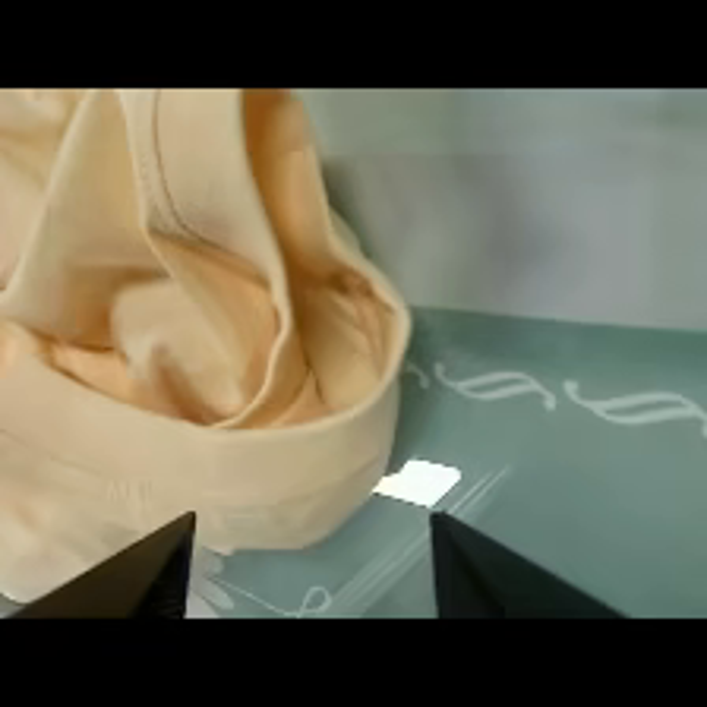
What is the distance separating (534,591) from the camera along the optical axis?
5.61 inches

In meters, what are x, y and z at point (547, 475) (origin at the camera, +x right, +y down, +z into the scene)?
(0.064, 0.022, 0.193)

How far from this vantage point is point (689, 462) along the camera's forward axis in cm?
16.8

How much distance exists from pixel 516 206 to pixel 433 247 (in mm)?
27

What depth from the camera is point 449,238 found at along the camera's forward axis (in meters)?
0.180

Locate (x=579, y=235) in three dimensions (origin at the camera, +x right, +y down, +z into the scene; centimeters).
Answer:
(5.9, -3.4, 15.8)

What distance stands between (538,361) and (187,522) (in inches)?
3.86

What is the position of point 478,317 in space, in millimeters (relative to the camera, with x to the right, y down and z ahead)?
(45, -20, 189)

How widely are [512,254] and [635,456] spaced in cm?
5.8

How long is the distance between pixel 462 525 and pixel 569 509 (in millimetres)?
30

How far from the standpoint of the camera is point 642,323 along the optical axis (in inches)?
6.33

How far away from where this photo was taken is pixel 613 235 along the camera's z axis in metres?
0.152

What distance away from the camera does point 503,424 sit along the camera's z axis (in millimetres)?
198

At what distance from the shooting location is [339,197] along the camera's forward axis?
20.0 centimetres

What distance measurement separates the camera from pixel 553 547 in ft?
0.640

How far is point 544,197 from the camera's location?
0.158 m

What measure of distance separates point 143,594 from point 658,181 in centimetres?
13.1

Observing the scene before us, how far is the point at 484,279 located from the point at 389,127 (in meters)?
0.044
